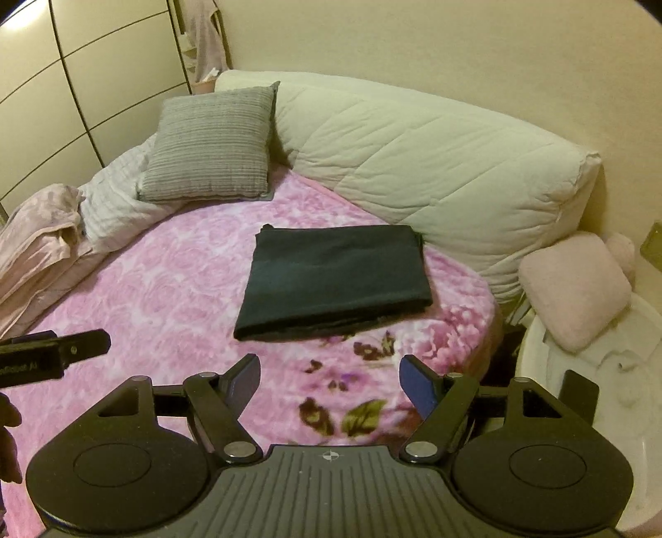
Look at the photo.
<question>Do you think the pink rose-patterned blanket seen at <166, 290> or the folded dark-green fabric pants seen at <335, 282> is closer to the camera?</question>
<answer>the folded dark-green fabric pants</answer>
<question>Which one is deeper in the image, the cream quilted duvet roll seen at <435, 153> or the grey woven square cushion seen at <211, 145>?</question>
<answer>the grey woven square cushion</answer>
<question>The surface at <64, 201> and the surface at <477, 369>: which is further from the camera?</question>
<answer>the surface at <64, 201></answer>
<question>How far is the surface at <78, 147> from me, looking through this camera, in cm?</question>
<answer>147.1cm</answer>
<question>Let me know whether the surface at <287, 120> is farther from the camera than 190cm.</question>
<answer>no</answer>
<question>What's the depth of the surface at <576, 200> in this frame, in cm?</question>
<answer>38.9cm</answer>
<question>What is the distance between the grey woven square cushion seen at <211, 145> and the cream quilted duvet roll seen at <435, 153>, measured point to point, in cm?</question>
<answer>59.9cm</answer>
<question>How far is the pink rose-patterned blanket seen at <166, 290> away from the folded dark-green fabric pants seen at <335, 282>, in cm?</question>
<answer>40.1cm</answer>
